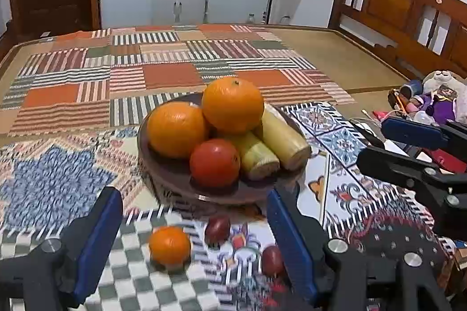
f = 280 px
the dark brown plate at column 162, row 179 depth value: 25.6cm
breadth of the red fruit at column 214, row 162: 4.8cm
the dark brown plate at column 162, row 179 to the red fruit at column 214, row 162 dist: 5.3cm
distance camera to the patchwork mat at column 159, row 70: 91.2cm
